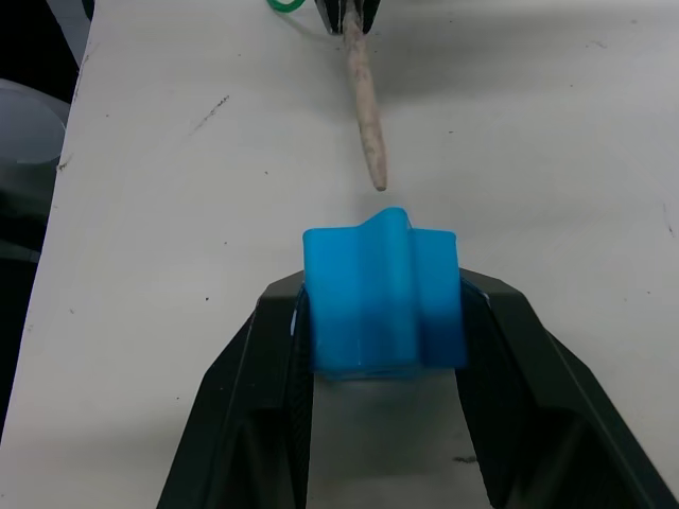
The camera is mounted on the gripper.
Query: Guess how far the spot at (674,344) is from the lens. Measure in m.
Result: 0.099 m
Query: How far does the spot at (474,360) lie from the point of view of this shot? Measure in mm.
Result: 76 mm
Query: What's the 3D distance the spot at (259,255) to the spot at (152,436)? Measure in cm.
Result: 4.8 cm
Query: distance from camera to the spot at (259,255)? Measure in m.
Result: 0.107 m
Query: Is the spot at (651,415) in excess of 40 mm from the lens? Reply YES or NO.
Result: YES
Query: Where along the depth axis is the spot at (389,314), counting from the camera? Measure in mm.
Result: 73 mm
